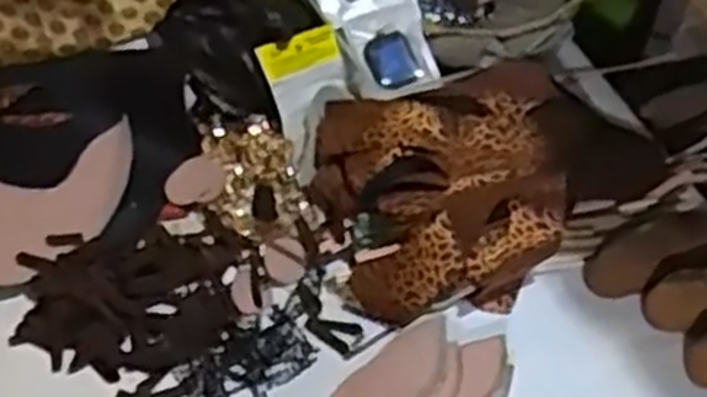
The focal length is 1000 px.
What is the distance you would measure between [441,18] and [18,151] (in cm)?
38.6

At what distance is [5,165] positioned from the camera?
31.76 inches

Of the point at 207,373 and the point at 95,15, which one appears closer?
the point at 207,373

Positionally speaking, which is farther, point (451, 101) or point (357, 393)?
point (451, 101)

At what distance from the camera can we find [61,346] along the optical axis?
724 millimetres

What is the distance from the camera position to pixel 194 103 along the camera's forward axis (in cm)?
83.6

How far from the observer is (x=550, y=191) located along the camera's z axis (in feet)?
2.450

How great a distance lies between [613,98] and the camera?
94.4 centimetres

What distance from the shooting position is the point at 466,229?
749 mm

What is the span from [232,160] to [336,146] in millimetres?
88

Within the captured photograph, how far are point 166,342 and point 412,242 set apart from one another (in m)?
0.199

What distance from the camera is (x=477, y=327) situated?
760 millimetres

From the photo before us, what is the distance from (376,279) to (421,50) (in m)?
0.234

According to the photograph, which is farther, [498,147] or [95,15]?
[95,15]

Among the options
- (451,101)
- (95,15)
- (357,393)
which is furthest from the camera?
(95,15)

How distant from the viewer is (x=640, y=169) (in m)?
0.826

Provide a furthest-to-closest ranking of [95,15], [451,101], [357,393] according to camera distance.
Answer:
[95,15] > [451,101] > [357,393]

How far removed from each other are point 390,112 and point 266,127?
0.340ft

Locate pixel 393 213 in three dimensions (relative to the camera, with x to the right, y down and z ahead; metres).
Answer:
(0.030, 0.011, 0.753)

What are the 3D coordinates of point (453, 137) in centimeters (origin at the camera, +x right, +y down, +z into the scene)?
(7.8, -4.8, 79.0)

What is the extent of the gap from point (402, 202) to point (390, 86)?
160 millimetres

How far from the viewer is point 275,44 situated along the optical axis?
2.717ft

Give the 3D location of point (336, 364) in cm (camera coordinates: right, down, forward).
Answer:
(-1.3, 12.4, 74.2)
